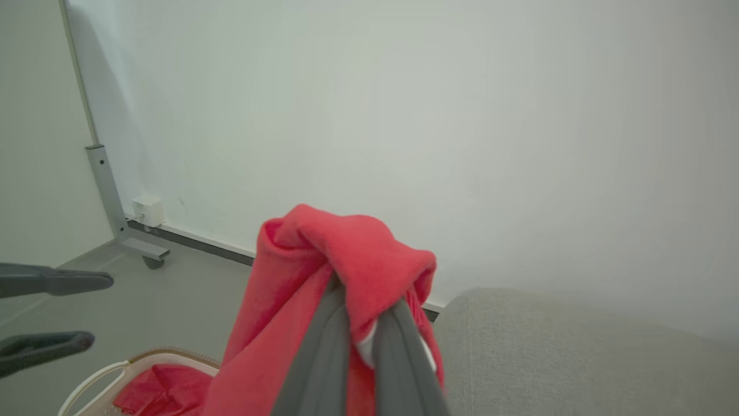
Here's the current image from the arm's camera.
deeper of the spot at 145,162 and the spot at 641,249: The spot at 145,162.
the grey metal stand leg at pixel 109,196 depth (from camera): 32 in.
the spot at 220,73 depth value: 28 in.
3D distance between the spot at 145,162 and the grey metal stand leg at pixel 109,196: 7 in.
distance from camera to the spot at 618,170: 21 in.
the spot at 470,305 distance to camera: 18 in.
depth at the spot at 642,93: 19 in.
